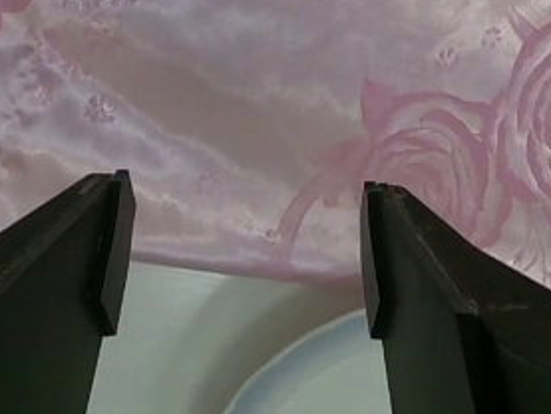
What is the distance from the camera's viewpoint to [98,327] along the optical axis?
0.462 ft

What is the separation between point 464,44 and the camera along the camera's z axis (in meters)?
0.388

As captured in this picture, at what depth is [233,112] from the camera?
1.193 ft

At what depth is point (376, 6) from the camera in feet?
1.191

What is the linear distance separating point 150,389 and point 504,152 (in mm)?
227

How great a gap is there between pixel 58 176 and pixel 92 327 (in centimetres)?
22.3

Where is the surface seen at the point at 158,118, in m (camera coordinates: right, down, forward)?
(-0.053, -0.041, 0.353)

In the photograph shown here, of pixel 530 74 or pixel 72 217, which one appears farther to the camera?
pixel 530 74

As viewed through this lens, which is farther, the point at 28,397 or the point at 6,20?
the point at 6,20

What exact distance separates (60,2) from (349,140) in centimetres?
15.4

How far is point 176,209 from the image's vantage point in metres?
0.371

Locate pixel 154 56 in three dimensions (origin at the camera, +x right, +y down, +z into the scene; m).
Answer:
(-0.054, -0.066, 0.340)

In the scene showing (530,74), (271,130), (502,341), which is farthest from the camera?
(530,74)

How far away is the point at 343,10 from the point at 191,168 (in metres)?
0.102

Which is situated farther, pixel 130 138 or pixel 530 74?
pixel 530 74

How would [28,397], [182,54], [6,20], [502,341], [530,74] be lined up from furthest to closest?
[530,74] → [182,54] → [6,20] → [28,397] → [502,341]

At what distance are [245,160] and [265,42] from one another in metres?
0.057

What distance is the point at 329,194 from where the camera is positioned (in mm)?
395

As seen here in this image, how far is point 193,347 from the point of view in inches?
16.50

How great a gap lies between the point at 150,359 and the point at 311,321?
0.289 ft

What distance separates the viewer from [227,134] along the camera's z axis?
0.367m

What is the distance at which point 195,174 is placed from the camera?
368 mm

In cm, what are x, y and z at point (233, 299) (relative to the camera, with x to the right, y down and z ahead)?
(-2.2, 4.7, 41.4)
